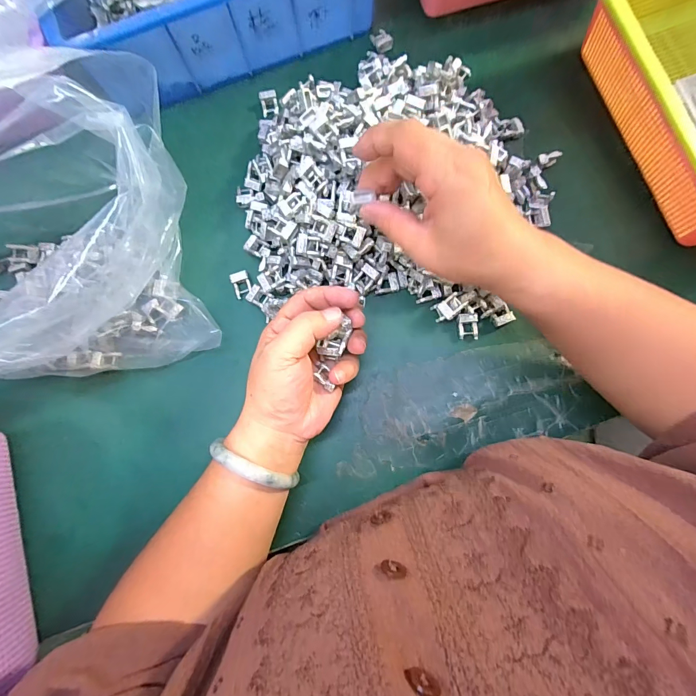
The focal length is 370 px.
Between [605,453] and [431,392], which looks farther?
[431,392]

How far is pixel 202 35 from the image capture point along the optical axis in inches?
13.10

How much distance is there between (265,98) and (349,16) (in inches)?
4.40

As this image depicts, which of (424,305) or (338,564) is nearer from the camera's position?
(338,564)

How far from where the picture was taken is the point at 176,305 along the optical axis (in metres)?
0.335

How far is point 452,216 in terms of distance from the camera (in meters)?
0.204

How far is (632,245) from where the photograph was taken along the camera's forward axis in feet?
1.092

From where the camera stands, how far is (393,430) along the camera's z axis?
0.313 metres

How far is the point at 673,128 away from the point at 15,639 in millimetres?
599

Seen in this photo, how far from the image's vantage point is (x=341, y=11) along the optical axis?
1.154 ft

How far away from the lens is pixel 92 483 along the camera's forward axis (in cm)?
31.5

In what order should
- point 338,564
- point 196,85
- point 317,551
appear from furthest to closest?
point 196,85
point 317,551
point 338,564

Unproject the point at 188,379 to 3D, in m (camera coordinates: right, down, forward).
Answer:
(-0.146, 0.029, 0.337)

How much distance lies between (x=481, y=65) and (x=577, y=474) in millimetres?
396

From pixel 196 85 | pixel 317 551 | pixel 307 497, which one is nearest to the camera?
pixel 317 551

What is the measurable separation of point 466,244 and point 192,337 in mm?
236

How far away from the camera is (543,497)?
0.188m

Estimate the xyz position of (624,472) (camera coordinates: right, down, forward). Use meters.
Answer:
(0.150, 0.068, 0.201)

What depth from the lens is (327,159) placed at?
310 mm

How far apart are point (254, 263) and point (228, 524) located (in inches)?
8.65

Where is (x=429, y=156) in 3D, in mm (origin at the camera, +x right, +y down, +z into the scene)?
(42, -100, 193)

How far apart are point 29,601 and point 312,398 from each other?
28.3 cm

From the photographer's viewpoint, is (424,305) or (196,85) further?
(196,85)
